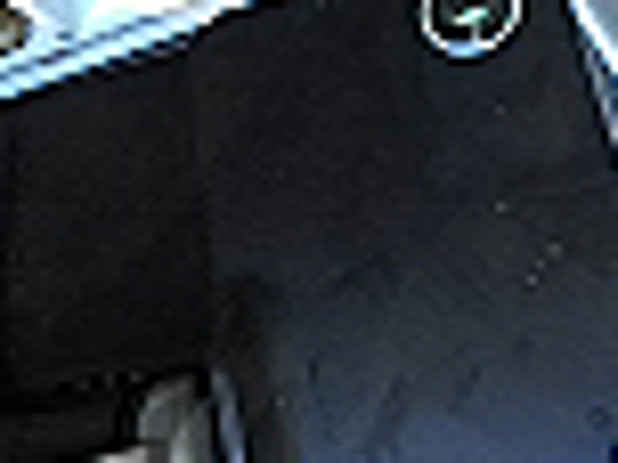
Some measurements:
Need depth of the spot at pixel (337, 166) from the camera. About 44.0 centimeters from the camera.
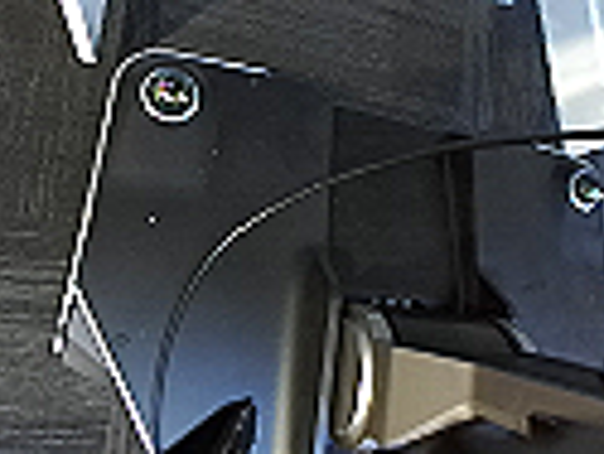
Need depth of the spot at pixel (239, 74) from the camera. About 45.7 centimeters from the camera.
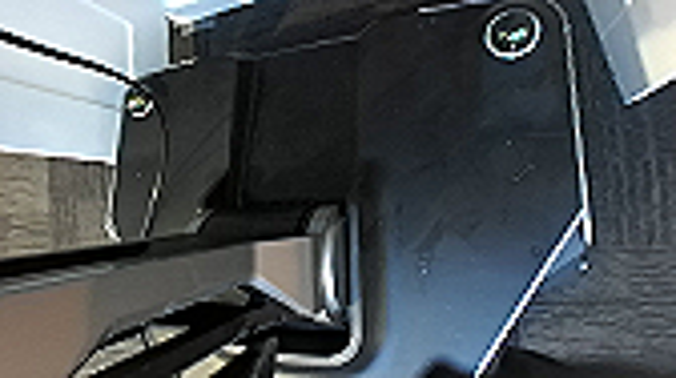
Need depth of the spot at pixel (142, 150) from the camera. About 56.1 centimeters from the camera.
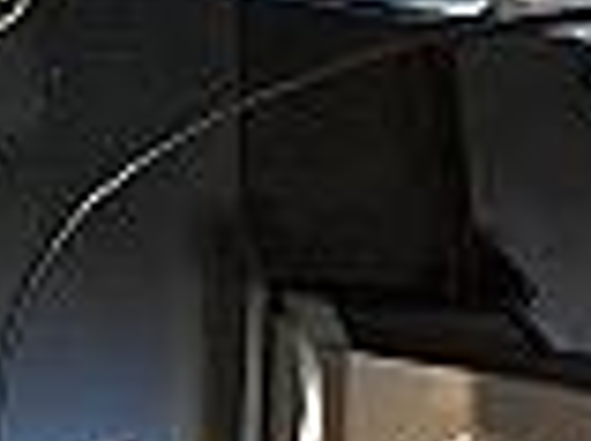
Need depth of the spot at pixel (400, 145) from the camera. About 55.5 centimeters from the camera.
